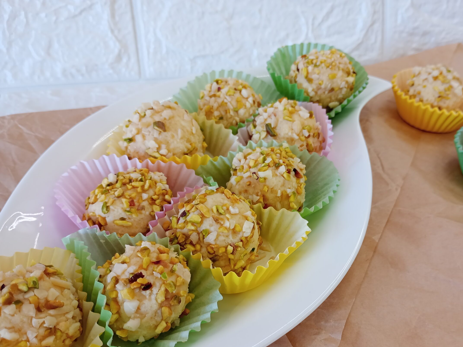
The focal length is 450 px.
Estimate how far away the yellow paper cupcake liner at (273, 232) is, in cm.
19.2
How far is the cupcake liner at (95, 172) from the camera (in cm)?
21.2
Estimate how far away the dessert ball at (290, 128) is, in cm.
24.1
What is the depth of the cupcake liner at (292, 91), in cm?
29.0
